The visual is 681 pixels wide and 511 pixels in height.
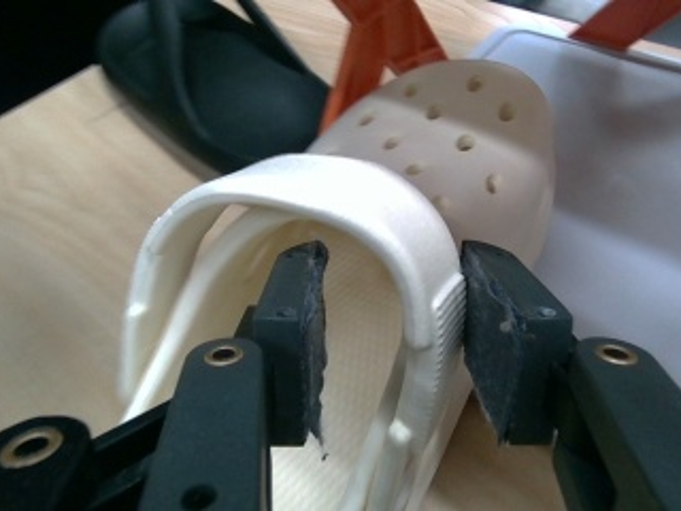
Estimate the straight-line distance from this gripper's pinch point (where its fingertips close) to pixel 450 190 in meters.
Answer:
0.051

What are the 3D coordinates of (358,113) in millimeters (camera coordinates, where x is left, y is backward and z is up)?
(-7, -186, 57)

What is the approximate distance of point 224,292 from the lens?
0.133 meters

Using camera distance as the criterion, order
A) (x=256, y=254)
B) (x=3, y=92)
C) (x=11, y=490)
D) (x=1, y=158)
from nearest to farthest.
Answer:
(x=11, y=490), (x=256, y=254), (x=1, y=158), (x=3, y=92)

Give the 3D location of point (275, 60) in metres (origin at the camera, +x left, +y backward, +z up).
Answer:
(0.041, -0.297, 0.125)

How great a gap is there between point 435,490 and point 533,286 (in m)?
0.117

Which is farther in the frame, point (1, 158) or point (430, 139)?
point (1, 158)

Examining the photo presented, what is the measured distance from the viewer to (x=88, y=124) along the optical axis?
0.338m

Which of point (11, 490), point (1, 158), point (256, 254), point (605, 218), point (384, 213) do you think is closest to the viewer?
point (11, 490)

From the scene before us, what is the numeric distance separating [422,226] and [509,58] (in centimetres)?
26.5

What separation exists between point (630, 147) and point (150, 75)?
0.967ft

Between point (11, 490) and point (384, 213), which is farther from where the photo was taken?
point (384, 213)

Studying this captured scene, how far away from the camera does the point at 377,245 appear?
0.087 metres

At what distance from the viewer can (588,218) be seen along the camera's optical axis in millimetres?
219

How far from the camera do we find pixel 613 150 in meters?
0.245

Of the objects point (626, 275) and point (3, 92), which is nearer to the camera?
point (626, 275)

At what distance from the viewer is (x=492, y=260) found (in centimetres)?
9.5

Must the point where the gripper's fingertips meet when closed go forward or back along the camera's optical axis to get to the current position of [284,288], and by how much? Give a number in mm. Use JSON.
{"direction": "back", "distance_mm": 28}

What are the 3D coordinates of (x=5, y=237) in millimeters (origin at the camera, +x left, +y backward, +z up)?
(198, -278, 11)

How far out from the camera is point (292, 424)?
3.00 inches

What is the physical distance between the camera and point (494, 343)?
0.082 metres

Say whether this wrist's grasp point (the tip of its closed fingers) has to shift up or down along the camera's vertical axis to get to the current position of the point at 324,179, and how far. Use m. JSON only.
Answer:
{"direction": "up", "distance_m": 0.022}

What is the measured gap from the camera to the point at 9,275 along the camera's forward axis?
259 mm

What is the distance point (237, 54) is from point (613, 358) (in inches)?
11.79

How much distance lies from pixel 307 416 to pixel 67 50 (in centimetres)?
47.8

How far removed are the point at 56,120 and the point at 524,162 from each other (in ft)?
1.111

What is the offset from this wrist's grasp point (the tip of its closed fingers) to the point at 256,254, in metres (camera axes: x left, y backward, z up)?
(0.036, -0.021, 0.007)
